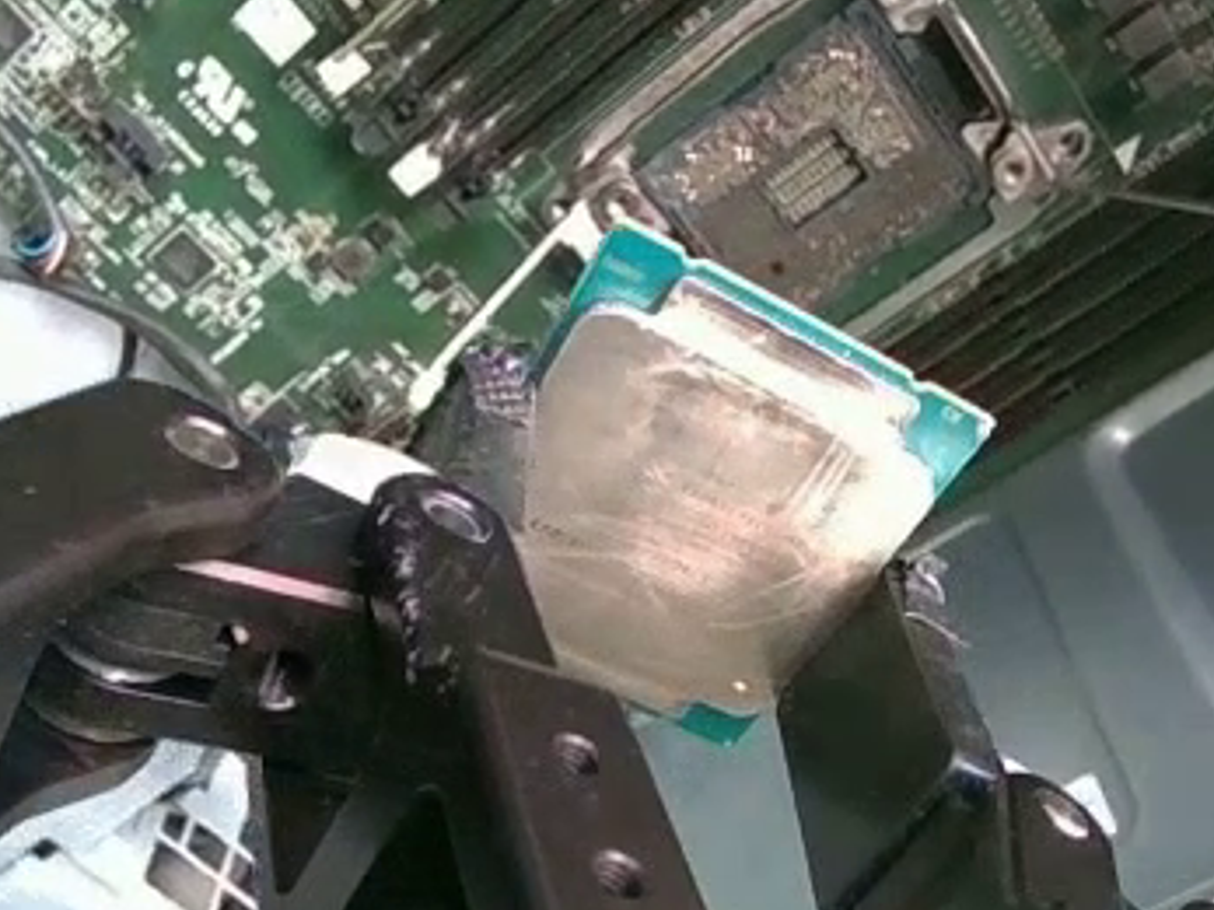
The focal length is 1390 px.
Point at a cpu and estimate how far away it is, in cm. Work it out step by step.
Pixel: (704, 502)
Endpoints: (533, 404), (863, 588)
Size in the image = sqrt((863 - 533)**2 + (588 - 404)**2) = 378 px
Physical size ~ 4.1 cm
Depth = focal length * physical size / size in the image = 1390 * 4.1 / 378 = 15.1 cm
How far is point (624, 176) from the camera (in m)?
0.29
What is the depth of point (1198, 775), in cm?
24.6
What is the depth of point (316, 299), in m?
0.32
